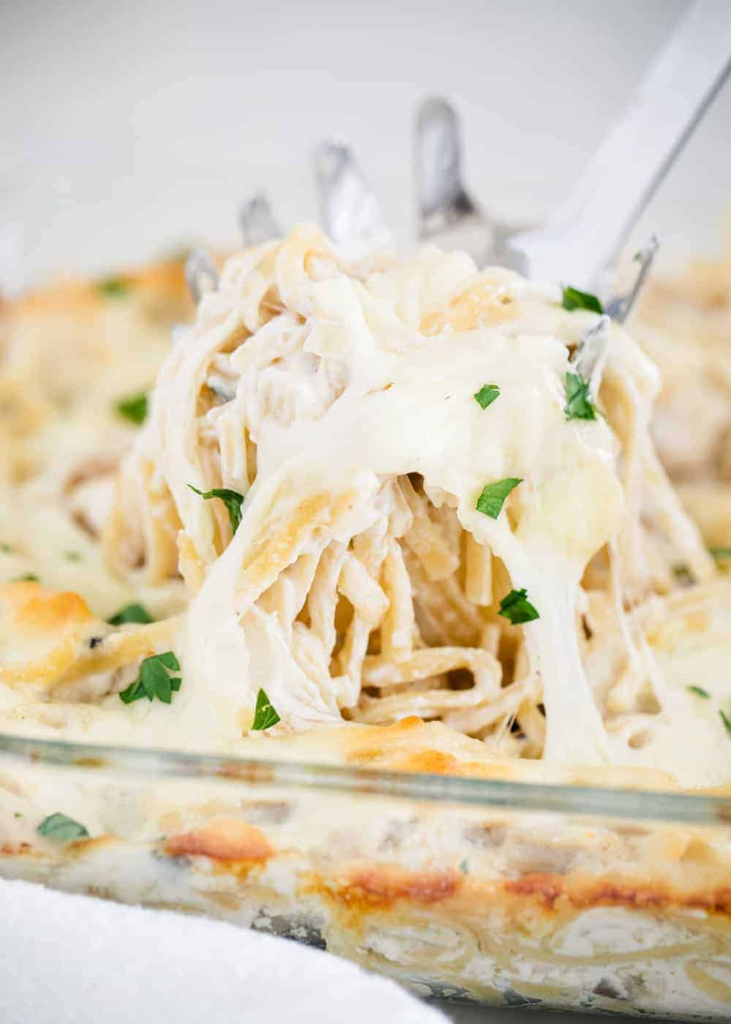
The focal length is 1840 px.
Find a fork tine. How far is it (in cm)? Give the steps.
Pixel: (447, 184)
Edge pixels: (426, 100), (477, 262)
Apparent size = sqrt((477 - 426)**2 + (262 - 100)**2) = 170 px
True size ~ 3.0 cm
Distance = focal length * true size / apparent size = 1840 * 3.0 / 170 = 32.5 cm
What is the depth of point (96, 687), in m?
0.258
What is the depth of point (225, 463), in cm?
25.8
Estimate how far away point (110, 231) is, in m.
0.400
